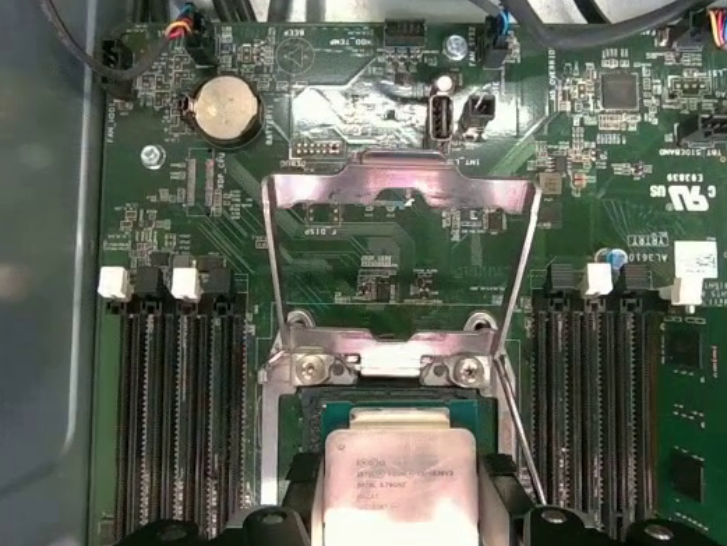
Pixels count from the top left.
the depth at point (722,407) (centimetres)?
13.7
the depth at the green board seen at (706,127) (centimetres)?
16.2
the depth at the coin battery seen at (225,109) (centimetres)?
16.7
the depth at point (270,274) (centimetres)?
17.1
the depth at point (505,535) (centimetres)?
12.0
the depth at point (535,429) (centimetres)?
16.5
